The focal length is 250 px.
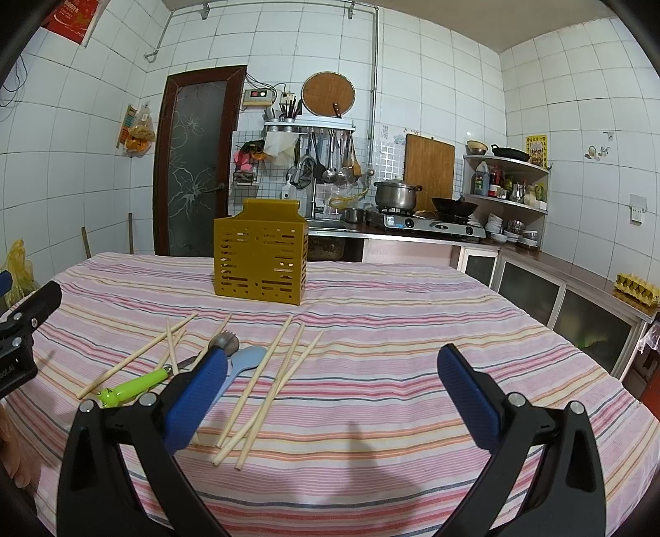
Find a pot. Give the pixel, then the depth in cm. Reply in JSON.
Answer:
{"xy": [397, 197], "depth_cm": 134.7}

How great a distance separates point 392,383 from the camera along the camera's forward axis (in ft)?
0.779

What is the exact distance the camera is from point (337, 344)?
0.301 meters

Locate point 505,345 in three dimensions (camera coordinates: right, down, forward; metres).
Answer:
(0.248, 0.104, 0.288)

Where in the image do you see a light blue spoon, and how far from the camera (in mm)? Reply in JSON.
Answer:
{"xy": [243, 359], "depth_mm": 250}

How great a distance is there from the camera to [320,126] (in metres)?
1.473

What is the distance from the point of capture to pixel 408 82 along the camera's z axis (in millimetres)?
1493

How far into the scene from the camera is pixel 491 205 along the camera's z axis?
69.98 inches

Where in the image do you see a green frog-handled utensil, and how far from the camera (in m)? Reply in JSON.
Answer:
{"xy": [132, 386], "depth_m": 0.161}

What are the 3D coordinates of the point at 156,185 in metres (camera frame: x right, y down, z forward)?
(-1.300, -0.641, 1.499)

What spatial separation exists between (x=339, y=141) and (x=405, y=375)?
1.613 metres

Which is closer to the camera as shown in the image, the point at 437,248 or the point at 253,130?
the point at 437,248

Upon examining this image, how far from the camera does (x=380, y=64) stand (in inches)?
56.04

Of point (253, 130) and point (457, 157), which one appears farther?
point (457, 157)

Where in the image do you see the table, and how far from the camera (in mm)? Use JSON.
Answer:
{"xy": [413, 331], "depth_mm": 337}

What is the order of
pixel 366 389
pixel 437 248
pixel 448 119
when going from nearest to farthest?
pixel 366 389
pixel 437 248
pixel 448 119

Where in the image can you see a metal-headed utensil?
[223,341]

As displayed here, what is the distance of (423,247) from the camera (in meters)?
1.316

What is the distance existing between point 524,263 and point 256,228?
1.434m

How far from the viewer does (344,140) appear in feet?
5.046

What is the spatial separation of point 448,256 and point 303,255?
1216 millimetres

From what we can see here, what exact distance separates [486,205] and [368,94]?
1.277 metres
